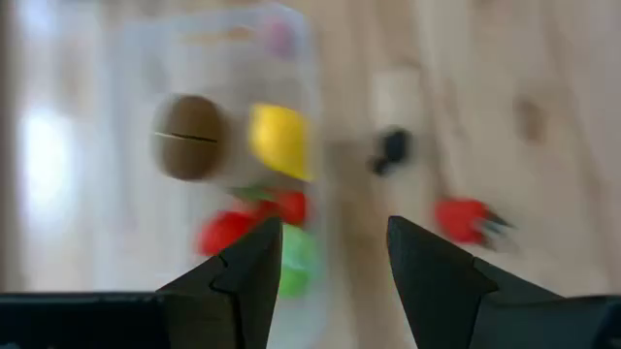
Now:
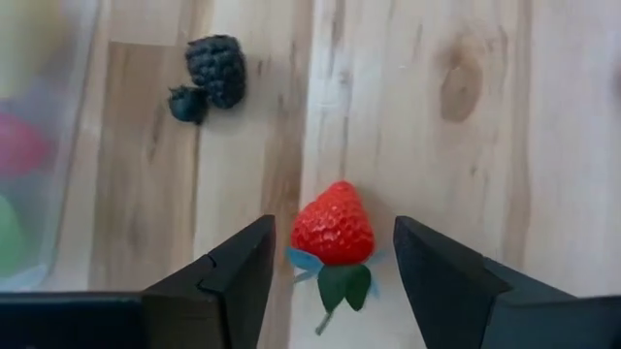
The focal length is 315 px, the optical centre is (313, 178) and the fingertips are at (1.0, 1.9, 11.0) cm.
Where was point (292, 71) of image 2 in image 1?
[431, 133]
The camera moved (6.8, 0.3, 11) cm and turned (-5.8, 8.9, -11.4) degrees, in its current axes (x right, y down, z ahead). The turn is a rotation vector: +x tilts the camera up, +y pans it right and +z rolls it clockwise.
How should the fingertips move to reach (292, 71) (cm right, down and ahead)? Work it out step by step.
Match in image 1: (431, 133)
Lens distortion: small
With the camera's turn undone = (431, 133) rotated by (5.8, -8.9, 11.4) degrees = (389, 122)
Parallax in x = 389 - 292 = 97 px
Pixels from centre = 389 - 313 = 76 px
Depth = (focal length * move right - pixels from centre * move ahead) / parallax = (315 * 6.8 - 76 * 11) / 97 = (2142 - 836) / 97 = 1306 / 97 = 13.5 cm
Right of the camera = (x - centre x) * depth / focal length = (292 - 313) * 13.5 / 315 = -0.9 cm
Down from the camera = (y - centre y) * depth / focal length = (71 - 178) * 13.5 / 315 = -4.6 cm
Offset = (right, down, depth) - fingertips = (-0.9, -4.6, 13.5) - (1.0, 1.9, 11.0) = (-1.9, -6.5, 2.5) cm
Between the fingers? no
